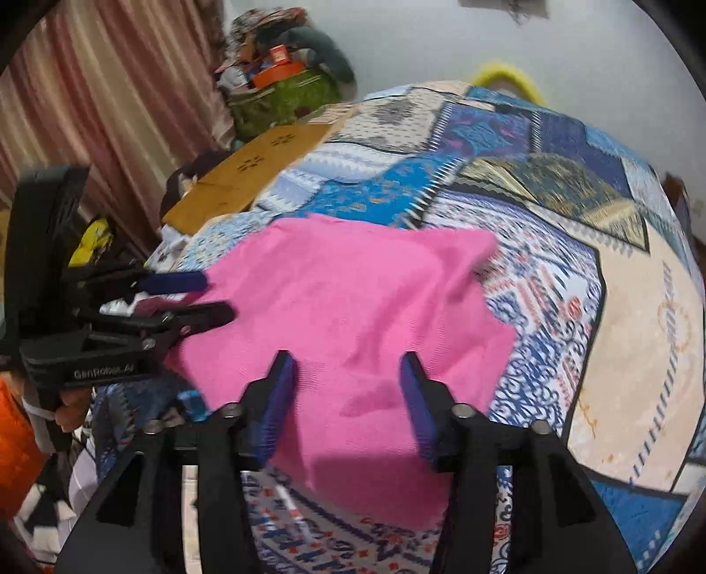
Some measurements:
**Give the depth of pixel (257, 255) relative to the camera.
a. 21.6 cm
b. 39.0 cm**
a

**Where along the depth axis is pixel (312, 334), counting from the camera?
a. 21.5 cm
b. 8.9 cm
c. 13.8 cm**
c

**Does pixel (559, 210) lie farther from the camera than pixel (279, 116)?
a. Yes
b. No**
b

